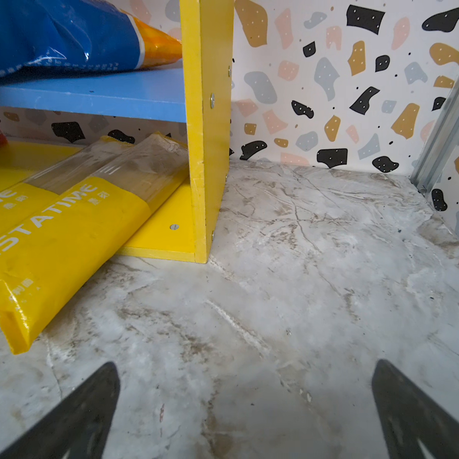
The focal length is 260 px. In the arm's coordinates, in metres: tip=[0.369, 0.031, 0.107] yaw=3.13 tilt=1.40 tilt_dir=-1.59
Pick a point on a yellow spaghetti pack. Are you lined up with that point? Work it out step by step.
Yellow spaghetti pack: at (13, 282)
Where the gripper would land if lowered vertically: (230, 458)
Offset right in the image ≈ -0.154 m
Offset up in the image ≈ 0.075 m
Image right, in the arm's axes = (cos(yaw), sin(yaw)) = (cos(3.13), sin(3.13)) = (-1.000, 0.012)
Image up, in the arm's axes = (-sin(yaw), cos(yaw)) = (-0.012, -1.000)
Move = offset right * image right + offset up * image up = -0.154 * (-1.000, 0.012) + 0.075 * (-0.012, -1.000) = (0.153, -0.077) m
Goal = tip + move = (0.369, 0.031) + (0.153, -0.077) = (0.522, -0.046) m
Distance to move = sqrt(0.153^2 + (-0.077)^2) = 0.171 m
Lined up (within 0.02 m)? 0.171 >= 0.02, so no
